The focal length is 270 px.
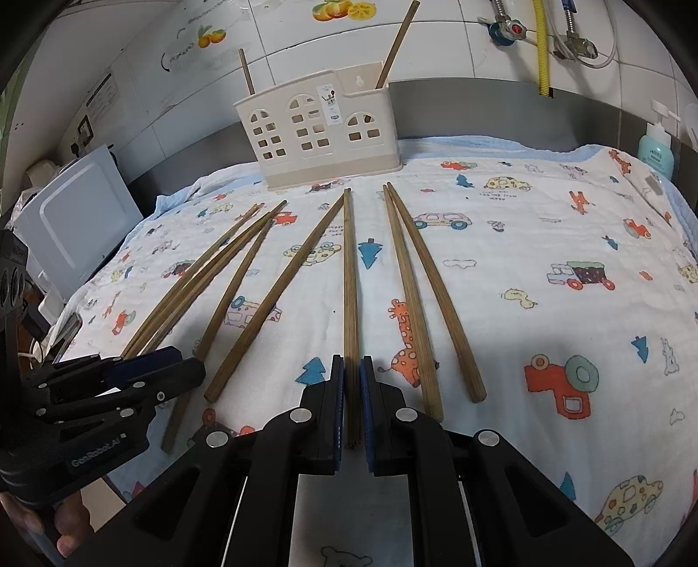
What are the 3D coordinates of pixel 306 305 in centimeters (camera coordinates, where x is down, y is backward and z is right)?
(0.6, -17.1, -2.6)

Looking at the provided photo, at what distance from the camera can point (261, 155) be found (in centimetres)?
31.8

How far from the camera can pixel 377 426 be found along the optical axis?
0.08 m

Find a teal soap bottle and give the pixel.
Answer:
(657, 148)

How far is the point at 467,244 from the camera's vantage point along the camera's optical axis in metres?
0.18

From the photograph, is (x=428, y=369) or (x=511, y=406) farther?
(x=428, y=369)

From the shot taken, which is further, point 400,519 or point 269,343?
point 269,343

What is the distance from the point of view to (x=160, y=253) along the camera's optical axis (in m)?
0.32

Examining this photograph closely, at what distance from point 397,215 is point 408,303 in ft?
0.34

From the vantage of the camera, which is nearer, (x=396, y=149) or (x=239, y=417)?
(x=239, y=417)

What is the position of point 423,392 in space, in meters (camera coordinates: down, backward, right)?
(0.043, -0.113, 0.034)

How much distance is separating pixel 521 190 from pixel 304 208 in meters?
0.23

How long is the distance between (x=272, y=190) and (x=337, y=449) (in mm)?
361

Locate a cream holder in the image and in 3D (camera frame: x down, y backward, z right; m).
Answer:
(323,140), at (-0.189, -0.284, -0.030)

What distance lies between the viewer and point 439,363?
0.12 m

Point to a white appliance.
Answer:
(79, 218)

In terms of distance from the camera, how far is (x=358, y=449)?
102mm

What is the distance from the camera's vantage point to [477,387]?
0.11 meters

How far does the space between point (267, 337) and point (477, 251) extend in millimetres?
151

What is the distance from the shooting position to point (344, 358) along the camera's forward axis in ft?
0.44
